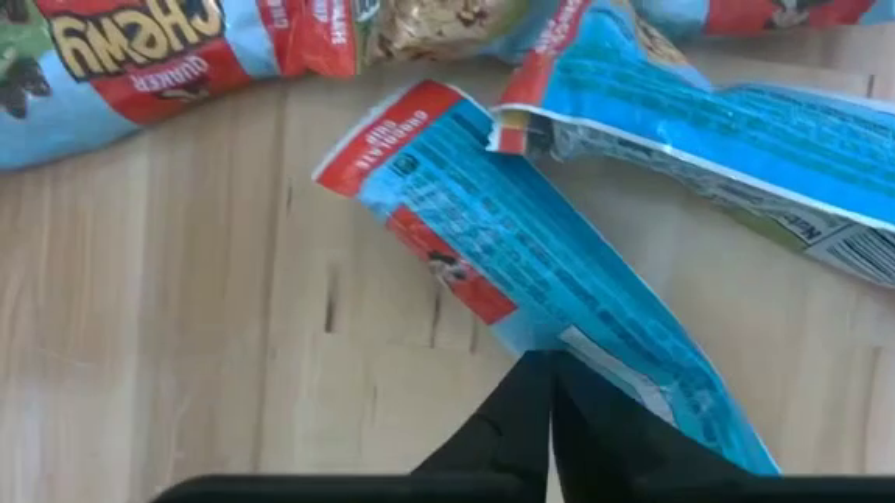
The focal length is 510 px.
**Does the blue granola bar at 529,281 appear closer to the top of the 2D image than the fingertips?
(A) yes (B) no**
(A)

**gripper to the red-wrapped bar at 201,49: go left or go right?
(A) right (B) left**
(B)

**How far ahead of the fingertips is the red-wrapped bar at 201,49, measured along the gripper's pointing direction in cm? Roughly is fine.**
2 cm.

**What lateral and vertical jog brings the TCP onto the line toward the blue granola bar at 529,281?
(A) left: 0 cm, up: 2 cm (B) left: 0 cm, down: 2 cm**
(A)

